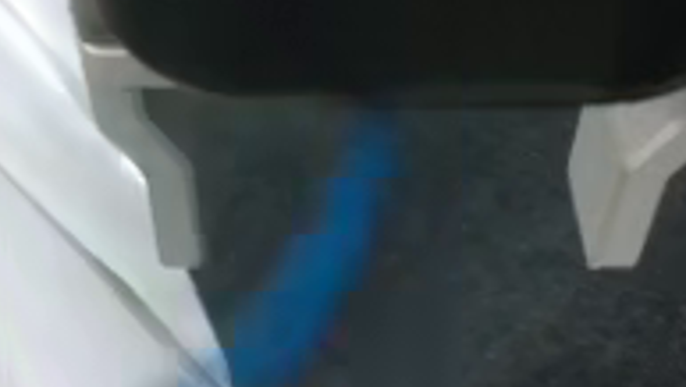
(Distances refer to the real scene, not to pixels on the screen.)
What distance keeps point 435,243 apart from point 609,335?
141 mm

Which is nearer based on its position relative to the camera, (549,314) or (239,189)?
(549,314)

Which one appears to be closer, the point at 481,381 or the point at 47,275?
the point at 47,275

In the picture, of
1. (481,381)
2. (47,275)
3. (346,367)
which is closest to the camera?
(47,275)

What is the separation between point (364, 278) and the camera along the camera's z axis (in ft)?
2.370

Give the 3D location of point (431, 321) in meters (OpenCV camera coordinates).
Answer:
(0.056, 0.081, 0.682)

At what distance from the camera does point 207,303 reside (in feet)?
2.427

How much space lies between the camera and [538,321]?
65.0 cm

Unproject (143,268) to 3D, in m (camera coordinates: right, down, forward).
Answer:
(-0.120, 0.045, 0.649)

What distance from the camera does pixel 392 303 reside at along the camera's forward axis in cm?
70.2

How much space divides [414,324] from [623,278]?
0.132 m

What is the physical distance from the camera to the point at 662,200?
667mm

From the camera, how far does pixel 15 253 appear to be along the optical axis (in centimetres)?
45.8

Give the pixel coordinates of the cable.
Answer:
(335, 229)

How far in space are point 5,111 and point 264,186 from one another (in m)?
0.266

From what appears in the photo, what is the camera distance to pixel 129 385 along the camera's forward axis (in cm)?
49.8

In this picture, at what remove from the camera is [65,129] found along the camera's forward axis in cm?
68.6

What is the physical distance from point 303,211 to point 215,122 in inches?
4.91
